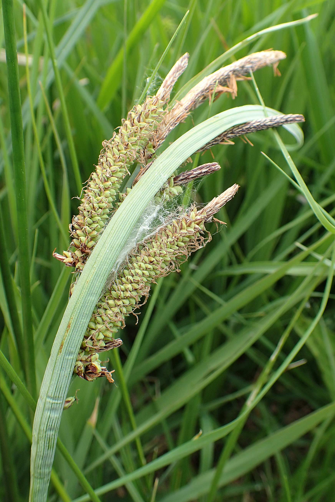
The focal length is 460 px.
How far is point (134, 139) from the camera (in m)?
0.087
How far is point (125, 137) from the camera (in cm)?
8.6
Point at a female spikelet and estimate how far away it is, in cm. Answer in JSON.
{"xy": [141, 281], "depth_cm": 8.5}
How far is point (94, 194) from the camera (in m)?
0.085
